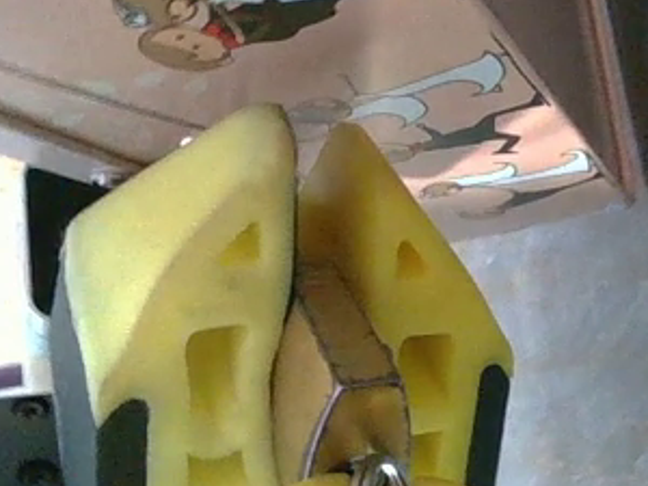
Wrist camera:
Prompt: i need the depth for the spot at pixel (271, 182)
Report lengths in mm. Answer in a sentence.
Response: Looking through the camera, the spot at pixel (271, 182) is about 99 millimetres away.

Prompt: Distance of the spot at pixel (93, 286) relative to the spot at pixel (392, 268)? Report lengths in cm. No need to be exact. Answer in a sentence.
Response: A string stretched from the spot at pixel (392, 268) to the spot at pixel (93, 286) would measure 4 centimetres.

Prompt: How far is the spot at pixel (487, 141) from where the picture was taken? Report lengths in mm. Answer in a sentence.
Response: The spot at pixel (487, 141) lies at roughly 162 millimetres from the camera.

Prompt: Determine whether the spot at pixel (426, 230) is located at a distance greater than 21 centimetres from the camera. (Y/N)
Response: N

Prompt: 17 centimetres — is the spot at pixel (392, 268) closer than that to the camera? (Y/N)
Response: Y

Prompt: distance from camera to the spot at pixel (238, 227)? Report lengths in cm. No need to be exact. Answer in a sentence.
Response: The distance between the lens and the spot at pixel (238, 227) is 10 centimetres.

